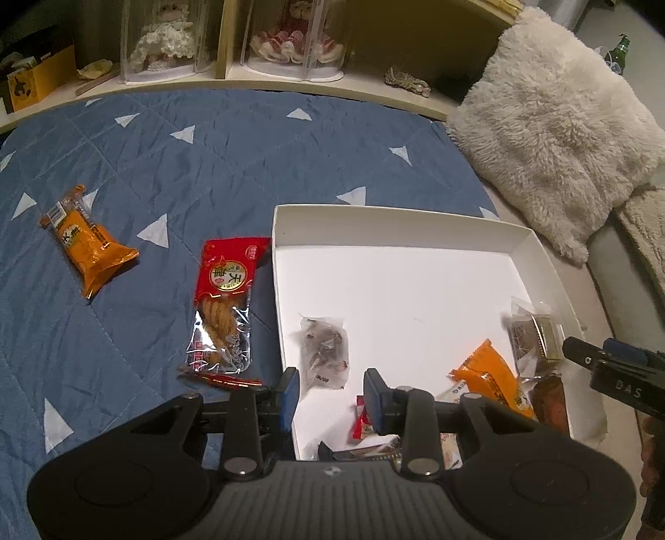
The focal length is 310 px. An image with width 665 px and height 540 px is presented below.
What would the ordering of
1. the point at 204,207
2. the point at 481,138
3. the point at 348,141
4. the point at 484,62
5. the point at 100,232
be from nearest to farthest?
the point at 100,232
the point at 204,207
the point at 348,141
the point at 481,138
the point at 484,62

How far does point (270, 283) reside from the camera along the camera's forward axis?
0.893 feet

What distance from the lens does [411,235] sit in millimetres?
314

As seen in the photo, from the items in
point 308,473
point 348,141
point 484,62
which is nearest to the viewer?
point 308,473

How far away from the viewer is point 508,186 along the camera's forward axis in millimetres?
436

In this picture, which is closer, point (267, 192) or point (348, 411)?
point (348, 411)

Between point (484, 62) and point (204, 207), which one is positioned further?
point (484, 62)

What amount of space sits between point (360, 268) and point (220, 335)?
0.485 feet

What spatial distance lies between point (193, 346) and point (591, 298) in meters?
0.634

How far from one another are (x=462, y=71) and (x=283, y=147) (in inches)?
27.01

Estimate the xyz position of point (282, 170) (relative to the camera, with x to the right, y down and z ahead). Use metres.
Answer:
(-0.056, -0.152, 0.331)

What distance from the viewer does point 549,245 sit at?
1.487ft

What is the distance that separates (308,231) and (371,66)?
0.592 metres

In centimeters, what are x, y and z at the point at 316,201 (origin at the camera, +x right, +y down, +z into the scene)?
(-1.5, -11.1, 32.4)

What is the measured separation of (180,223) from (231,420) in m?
0.249

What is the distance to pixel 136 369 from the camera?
20.5cm

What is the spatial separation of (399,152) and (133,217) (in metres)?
0.358

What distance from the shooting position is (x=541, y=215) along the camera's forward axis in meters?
0.420

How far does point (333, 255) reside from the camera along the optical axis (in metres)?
0.301

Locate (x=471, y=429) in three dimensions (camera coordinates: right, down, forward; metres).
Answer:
(0.040, 0.035, 0.076)

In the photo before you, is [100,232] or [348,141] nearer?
[100,232]

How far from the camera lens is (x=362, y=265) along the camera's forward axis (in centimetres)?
30.4

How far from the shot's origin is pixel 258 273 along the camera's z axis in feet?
0.898
